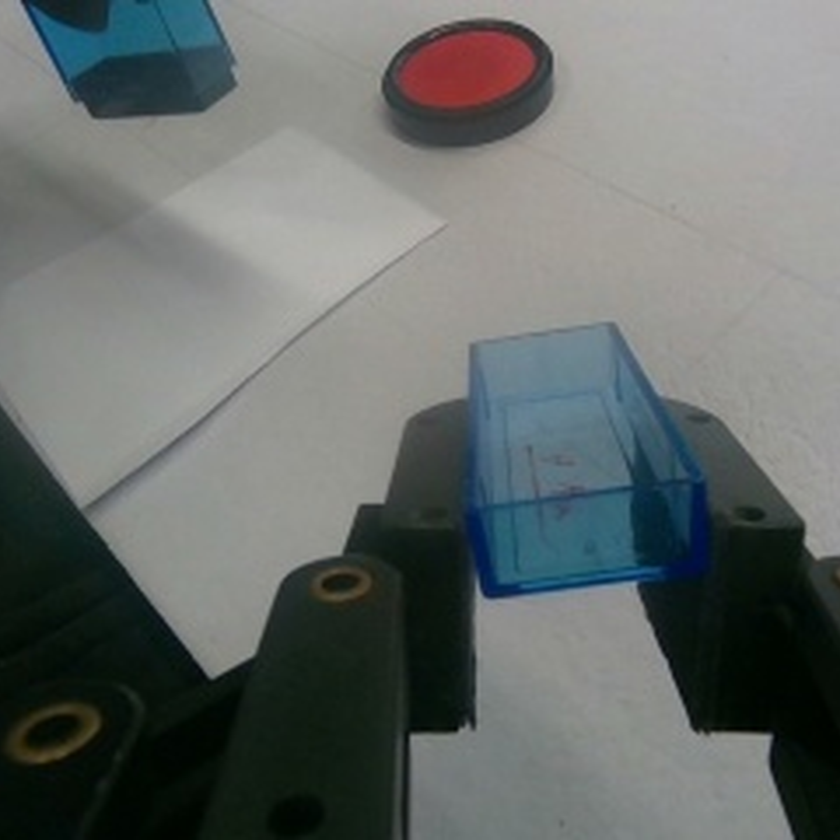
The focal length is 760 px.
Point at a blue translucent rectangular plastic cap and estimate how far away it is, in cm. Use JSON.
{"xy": [547, 537], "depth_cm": 7.9}
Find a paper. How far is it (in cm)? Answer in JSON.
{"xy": [131, 334], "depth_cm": 25.9}
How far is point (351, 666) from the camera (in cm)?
6.0
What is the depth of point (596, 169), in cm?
27.5
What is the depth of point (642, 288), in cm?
24.0
